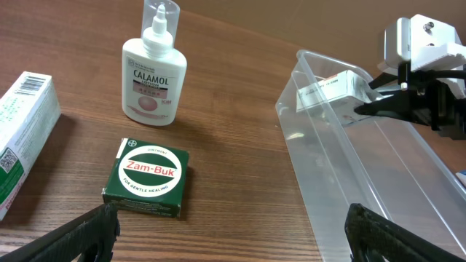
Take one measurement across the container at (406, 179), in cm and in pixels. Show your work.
True size ≈ 16.7 cm
Opposite edges: (298, 180), (424, 141)
Apparent size = sqrt((424 - 298)^2 + (180 - 141)^2) = 132 px
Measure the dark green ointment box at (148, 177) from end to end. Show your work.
True size ≈ 6.4 cm
Opposite edges: (111, 170), (184, 185)
Apparent size = sqrt((184 - 111)^2 + (185 - 170)^2) = 75 px
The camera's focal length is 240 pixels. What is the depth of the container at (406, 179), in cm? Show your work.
Distance from the camera = focal length * true size / apparent size = 240 * 16.7 / 132 = 30.4 cm
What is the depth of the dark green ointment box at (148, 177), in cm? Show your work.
Distance from the camera = focal length * true size / apparent size = 240 * 6.4 / 75 = 20.5 cm
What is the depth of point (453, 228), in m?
0.246
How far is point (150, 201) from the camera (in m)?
0.201
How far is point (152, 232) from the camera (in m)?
0.208
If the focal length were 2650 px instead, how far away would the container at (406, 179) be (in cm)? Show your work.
Distance from the camera = focal length * true size / apparent size = 2650 * 16.7 / 132 = 335.3 cm
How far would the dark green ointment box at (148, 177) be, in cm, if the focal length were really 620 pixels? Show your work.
Distance from the camera = focal length * true size / apparent size = 620 * 6.4 / 75 = 52.9 cm
